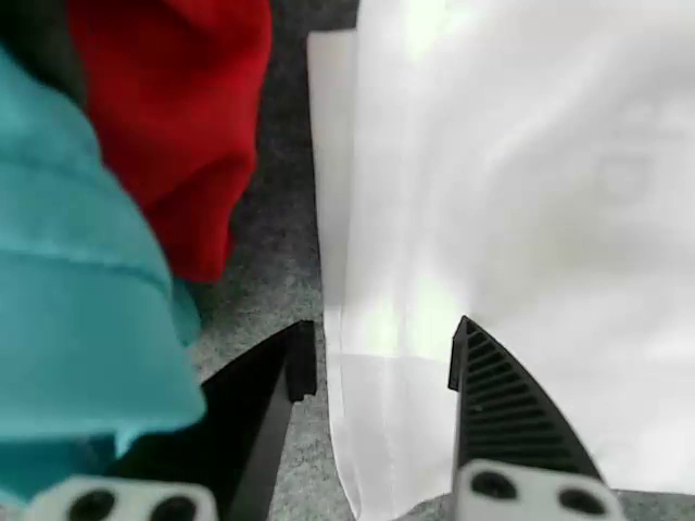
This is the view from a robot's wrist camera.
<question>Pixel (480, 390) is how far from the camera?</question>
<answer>10.3 centimetres.</answer>
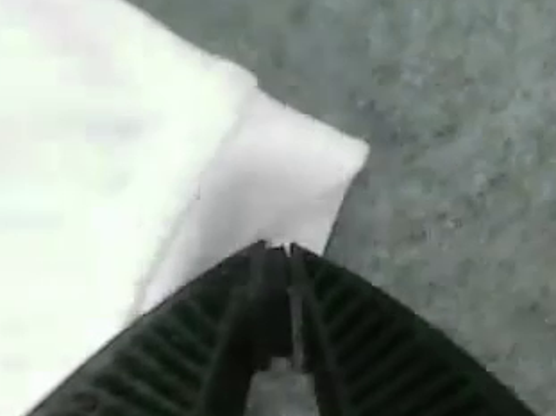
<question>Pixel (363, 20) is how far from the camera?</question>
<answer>12.3 centimetres.</answer>
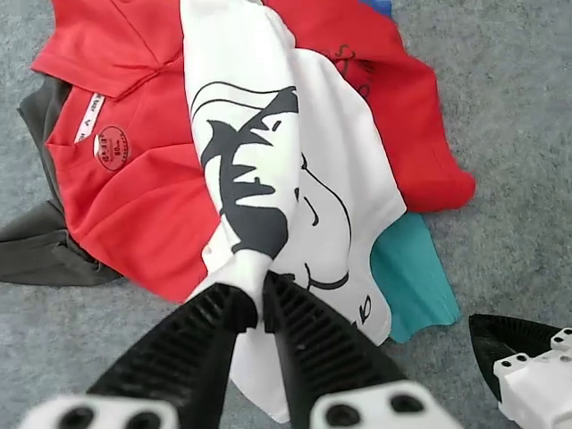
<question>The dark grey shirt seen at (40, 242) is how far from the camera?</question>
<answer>36.0 centimetres.</answer>
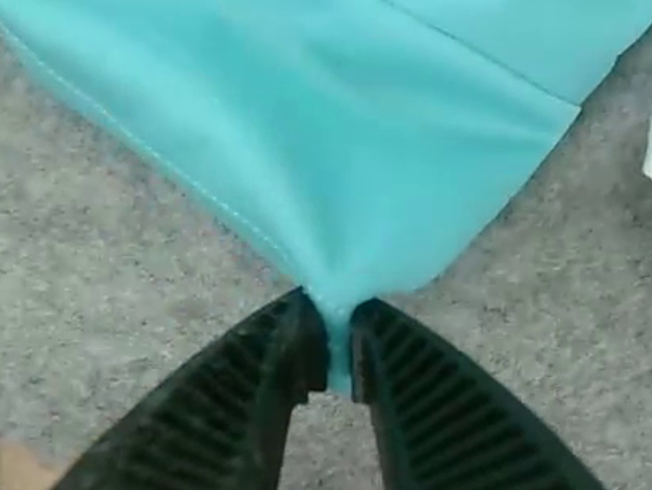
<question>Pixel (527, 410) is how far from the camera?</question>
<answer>10.0 centimetres.</answer>
